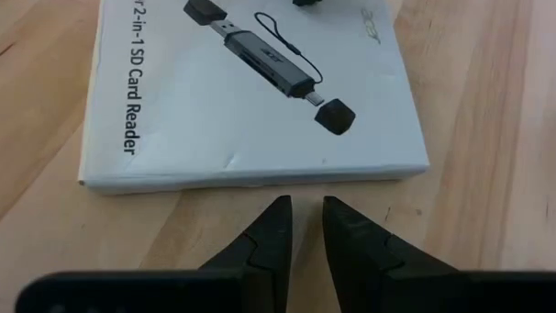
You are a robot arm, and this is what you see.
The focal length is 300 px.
**Measure the straight-line distance from pixel (253, 105) to the white card reader box at (250, 90).**
about 0.6 cm

**distance camera the white card reader box at (250, 90)**
about 10.4 cm

**the depth at pixel (472, 239)?**
about 11.8 cm

**What is the distance between the camera and pixel (324, 253)?**
about 10.4 cm

**distance from camera to pixel (339, 64)?**
about 11.5 cm

**Is pixel (521, 215) in front of pixel (29, 269), as seen from the camera?**
no

**How far does the camera sit from pixel (253, 105)?**
about 10.2 cm

